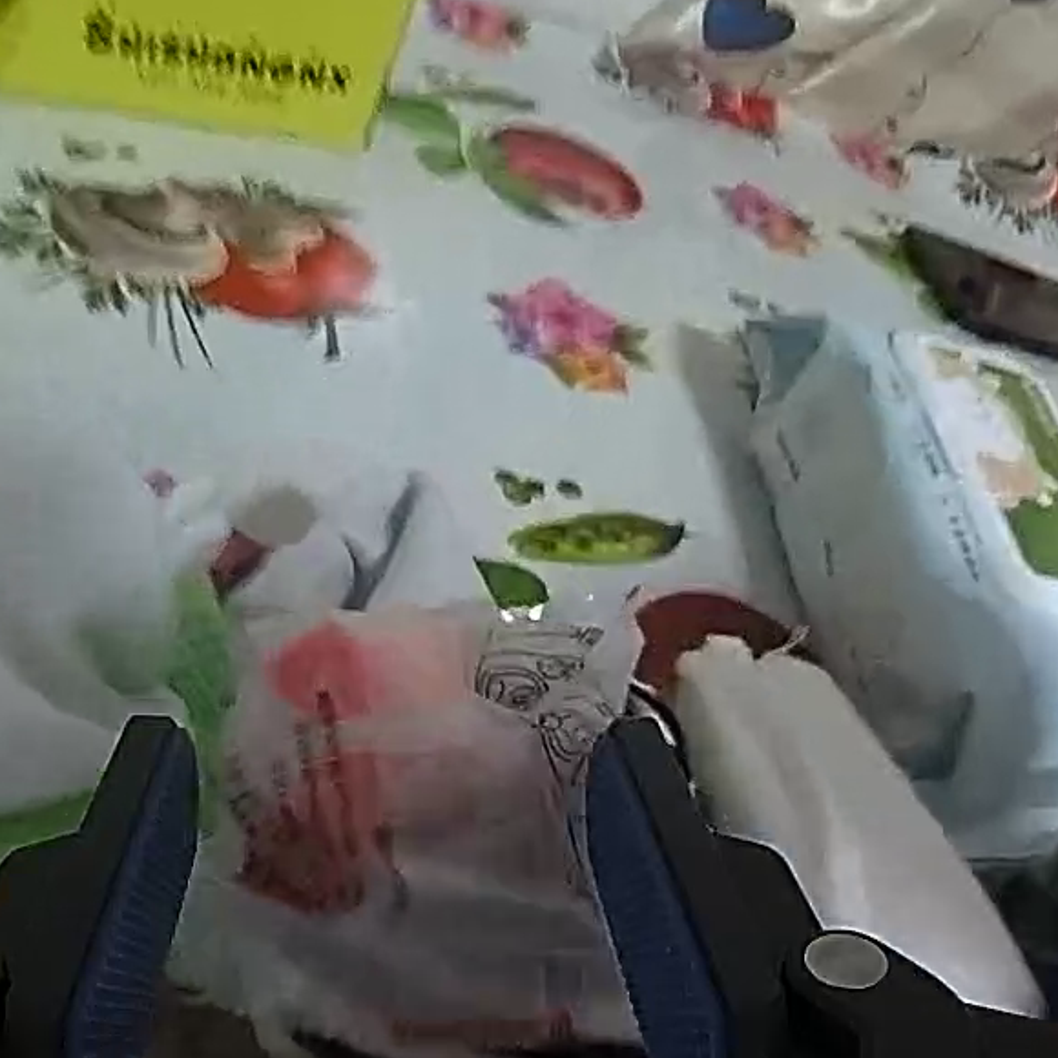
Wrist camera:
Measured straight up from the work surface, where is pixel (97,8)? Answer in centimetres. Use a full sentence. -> Relative to the work surface, the height of pixel (97,8) is 3.8cm.
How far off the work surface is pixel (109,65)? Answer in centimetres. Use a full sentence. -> Relative to the work surface, the height of pixel (109,65) is 1.8cm.
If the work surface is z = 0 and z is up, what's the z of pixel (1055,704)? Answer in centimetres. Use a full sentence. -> Pixel (1055,704) is 5.4cm above the work surface.
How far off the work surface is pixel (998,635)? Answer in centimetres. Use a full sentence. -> Pixel (998,635) is 5.8cm above the work surface.
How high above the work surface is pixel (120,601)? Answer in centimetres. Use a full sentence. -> Pixel (120,601) is 4.9cm above the work surface.
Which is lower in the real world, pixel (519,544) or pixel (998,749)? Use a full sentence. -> Of pixel (519,544) and pixel (998,749), pixel (519,544) is lower.
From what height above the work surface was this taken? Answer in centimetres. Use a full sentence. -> The lens's height over the work surface is 19.0cm.
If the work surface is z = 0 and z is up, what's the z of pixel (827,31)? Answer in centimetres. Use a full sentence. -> Measured up from the work surface, pixel (827,31) is at 6.5cm.
